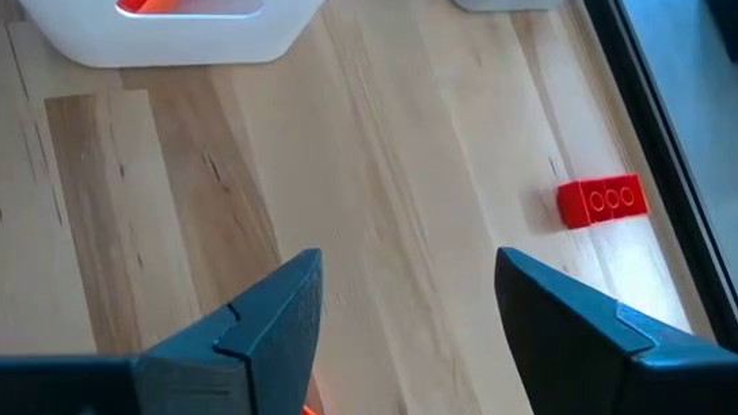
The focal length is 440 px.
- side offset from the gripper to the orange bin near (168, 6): Left 0.10 m
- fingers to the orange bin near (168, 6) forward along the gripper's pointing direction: 0.10 m
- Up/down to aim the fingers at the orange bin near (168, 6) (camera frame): Up
